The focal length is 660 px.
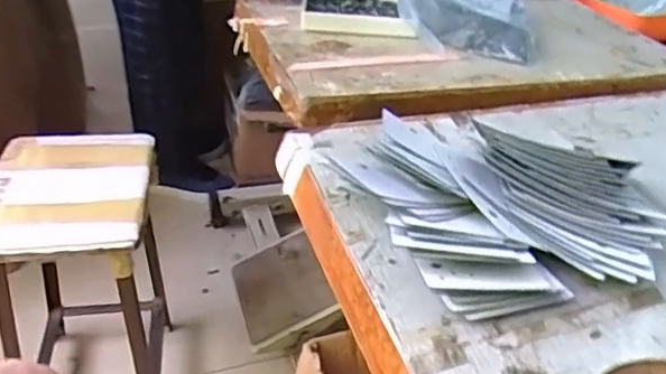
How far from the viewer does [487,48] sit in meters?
0.733

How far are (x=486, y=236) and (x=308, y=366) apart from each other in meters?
0.559

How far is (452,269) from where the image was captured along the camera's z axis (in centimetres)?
41.0

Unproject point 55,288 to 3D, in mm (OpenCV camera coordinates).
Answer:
(-526, 191, 1269)

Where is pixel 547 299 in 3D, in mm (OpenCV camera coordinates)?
(135, 71, 413)

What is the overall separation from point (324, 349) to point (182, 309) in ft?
1.880

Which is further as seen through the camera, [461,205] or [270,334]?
[270,334]

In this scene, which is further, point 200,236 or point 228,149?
point 228,149

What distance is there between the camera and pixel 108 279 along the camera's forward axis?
124.2 cm

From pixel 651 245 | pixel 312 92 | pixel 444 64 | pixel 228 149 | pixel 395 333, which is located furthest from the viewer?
pixel 228 149

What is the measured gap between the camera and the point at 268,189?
5.648 feet

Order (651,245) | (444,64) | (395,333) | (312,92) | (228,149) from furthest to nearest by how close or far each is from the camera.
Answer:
1. (228,149)
2. (444,64)
3. (312,92)
4. (651,245)
5. (395,333)

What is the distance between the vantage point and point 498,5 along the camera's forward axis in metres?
0.788

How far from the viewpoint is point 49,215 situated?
981 mm

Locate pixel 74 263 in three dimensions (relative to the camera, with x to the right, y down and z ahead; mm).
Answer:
(-463, 137, 1197)

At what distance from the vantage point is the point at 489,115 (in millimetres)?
634

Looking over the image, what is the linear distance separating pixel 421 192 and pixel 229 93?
1.416 meters

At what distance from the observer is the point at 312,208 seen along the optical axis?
518mm

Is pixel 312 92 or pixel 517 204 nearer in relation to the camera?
pixel 517 204

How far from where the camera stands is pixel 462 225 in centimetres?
43.0

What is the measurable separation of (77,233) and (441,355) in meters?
0.687

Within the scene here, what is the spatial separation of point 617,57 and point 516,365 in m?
0.525

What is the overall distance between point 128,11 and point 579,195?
123.8 cm
